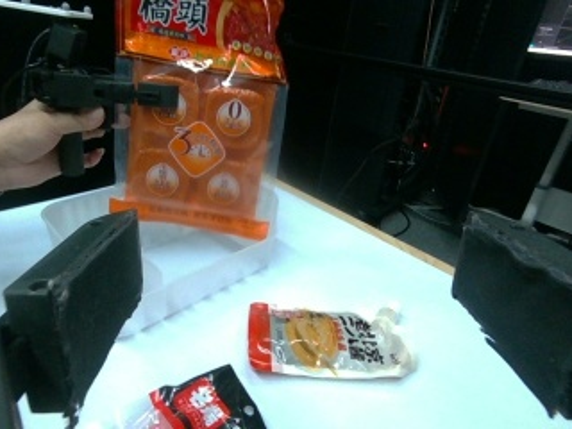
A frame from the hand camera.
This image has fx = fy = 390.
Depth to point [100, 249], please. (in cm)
approx. 7.3 cm

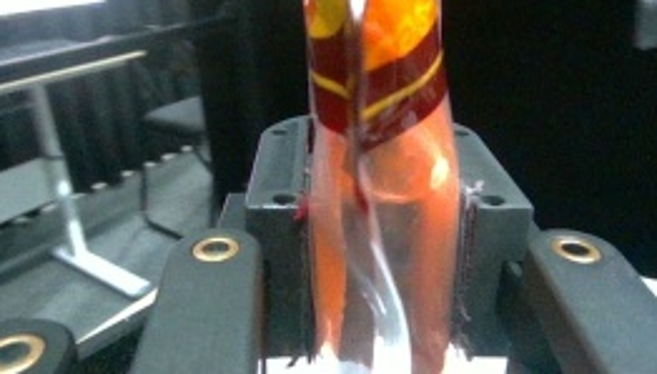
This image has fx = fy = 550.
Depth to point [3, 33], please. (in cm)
approx. 169.3 cm

